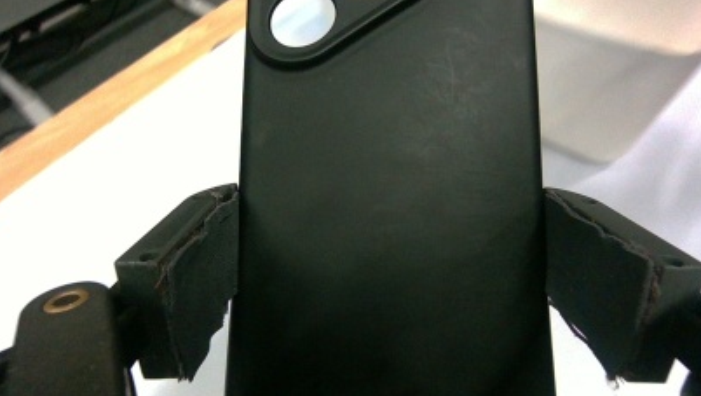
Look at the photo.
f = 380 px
Input: How distant is the spot at pixel (649, 171) from the spot at pixel (272, 112)? Use cm. Roughly is fine. Answer in a sentence.
Output: The distance separating the spot at pixel (272, 112) and the spot at pixel (649, 171) is roughly 27 cm.
Input: Give me the depth of the spot at pixel (417, 299). Use cm. Roughly is fine. Answer in a sentence.
Output: From the viewpoint of this photo, the spot at pixel (417, 299) is 9 cm away.
Input: At what distance from the camera does the spot at pixel (649, 171) appear? Use cm. Roughly is fine. Answer in a sentence.
Output: The spot at pixel (649, 171) has a depth from the camera of 25 cm.
Input: Which is farther out, the spot at pixel (698, 213) or the spot at pixel (133, 302)? Answer in a sentence.
Output: As for the spot at pixel (698, 213) and the spot at pixel (133, 302), the farther away is the spot at pixel (698, 213).
Input: Would you say the spot at pixel (370, 65) sits under 4.8 cm away from the camera?
Output: nope
